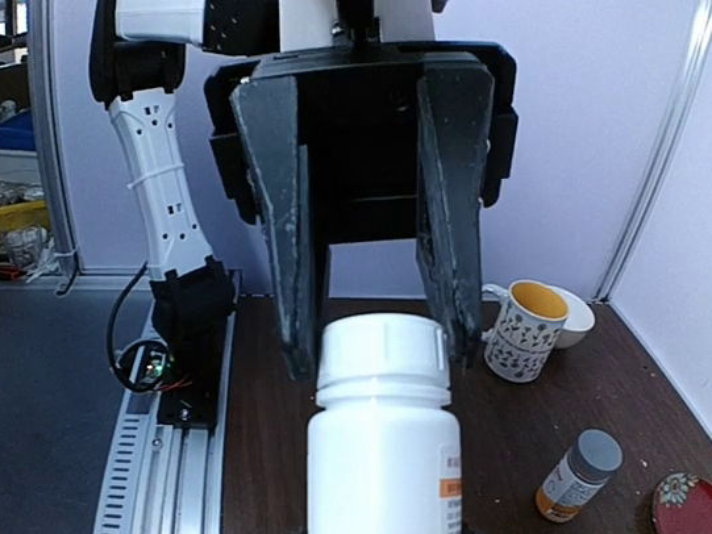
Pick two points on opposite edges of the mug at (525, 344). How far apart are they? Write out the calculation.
True size ≈ 14.0 cm
Edges: (524, 280), (527, 381)
Size in the image = √((527 − 524)² + (381 − 280)²) = 101 px
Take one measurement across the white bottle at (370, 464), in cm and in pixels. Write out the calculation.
True size ≈ 3.1 cm
Edges: (308, 464), (459, 464)
Size in the image = 459 − 308 = 151 px
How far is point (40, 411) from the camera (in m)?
0.420
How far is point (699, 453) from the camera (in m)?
0.530
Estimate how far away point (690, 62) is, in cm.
57.2
